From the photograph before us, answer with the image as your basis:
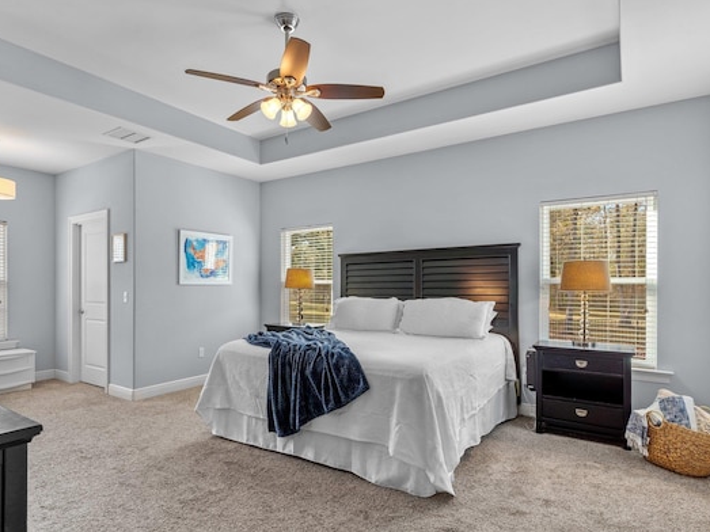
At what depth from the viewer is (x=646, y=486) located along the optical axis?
2928 millimetres

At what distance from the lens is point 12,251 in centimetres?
564

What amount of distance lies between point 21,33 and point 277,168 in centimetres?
299

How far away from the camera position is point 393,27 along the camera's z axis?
327 centimetres

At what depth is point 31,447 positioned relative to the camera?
3401mm

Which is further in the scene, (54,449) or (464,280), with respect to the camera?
(464,280)

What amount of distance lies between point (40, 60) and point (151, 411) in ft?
10.3

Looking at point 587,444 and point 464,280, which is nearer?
point 587,444

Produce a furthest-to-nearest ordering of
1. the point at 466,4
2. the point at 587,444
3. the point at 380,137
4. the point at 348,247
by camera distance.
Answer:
1. the point at 348,247
2. the point at 380,137
3. the point at 587,444
4. the point at 466,4

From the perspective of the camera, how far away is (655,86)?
11.7 feet

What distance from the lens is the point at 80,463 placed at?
10.5 feet

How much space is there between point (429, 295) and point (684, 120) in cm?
258

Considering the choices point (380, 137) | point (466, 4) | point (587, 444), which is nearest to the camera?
point (466, 4)

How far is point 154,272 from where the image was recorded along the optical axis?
202 inches

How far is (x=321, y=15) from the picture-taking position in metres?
3.09

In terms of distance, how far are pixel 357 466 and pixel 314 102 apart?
326 centimetres

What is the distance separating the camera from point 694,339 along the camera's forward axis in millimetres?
3750

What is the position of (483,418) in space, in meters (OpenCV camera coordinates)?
(0.99, 1.18, 3.66)

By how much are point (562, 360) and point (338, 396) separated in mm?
1932

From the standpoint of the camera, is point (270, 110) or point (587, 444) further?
point (587, 444)

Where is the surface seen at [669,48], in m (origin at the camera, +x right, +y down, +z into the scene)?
(1.96, -1.36, 3.03)

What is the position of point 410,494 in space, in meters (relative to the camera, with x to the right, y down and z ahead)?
(0.32, 1.35, 2.76)

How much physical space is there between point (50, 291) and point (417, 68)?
533 centimetres
